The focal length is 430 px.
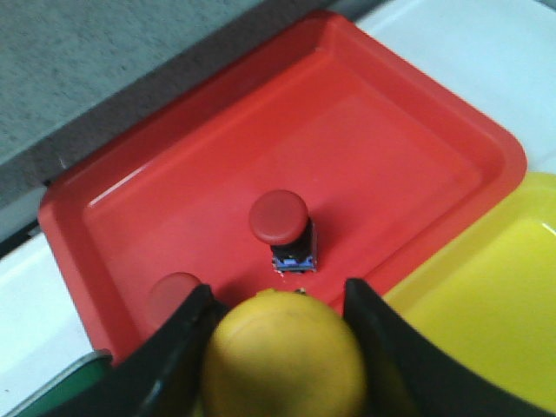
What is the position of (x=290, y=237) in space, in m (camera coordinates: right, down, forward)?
(0.009, 0.024, 0.265)

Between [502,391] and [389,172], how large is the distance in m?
0.295

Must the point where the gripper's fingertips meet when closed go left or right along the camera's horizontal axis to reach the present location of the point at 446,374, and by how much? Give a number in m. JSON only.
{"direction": "right", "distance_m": 0.025}

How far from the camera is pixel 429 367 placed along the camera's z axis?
0.237 ft

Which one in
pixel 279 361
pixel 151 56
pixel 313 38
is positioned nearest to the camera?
pixel 279 361

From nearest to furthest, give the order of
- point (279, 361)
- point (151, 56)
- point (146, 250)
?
1. point (279, 361)
2. point (151, 56)
3. point (146, 250)

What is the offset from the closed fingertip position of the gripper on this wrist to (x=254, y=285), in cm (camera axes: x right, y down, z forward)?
(-1.9, 3.6, 21.7)

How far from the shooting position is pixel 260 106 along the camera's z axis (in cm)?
41.3

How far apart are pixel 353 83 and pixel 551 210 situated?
0.639ft

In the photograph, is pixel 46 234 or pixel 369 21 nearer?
pixel 46 234

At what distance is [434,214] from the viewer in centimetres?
32.5

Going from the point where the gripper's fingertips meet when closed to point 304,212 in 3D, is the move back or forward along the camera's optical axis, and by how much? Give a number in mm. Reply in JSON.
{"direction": "forward", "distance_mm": 152}

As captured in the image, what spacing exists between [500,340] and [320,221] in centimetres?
14.7

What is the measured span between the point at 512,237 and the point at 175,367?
29.9 cm

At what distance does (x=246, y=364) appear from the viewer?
8.9cm

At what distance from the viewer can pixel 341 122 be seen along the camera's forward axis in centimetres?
38.4

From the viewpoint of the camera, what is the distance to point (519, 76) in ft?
1.207

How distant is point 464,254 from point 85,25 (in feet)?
1.188

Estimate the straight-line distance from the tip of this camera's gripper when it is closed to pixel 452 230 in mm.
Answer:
208

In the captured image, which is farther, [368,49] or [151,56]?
[368,49]

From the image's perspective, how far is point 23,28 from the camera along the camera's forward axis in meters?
0.398

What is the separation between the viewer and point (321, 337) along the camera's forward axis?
90mm

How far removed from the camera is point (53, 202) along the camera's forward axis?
37.7 centimetres

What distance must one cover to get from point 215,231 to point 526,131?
0.263m

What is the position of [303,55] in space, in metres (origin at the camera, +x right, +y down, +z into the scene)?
(0.028, -0.142, 0.425)

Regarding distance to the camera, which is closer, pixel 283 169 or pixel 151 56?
pixel 151 56

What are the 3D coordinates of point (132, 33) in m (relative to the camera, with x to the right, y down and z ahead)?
(-0.119, -0.138, 0.360)
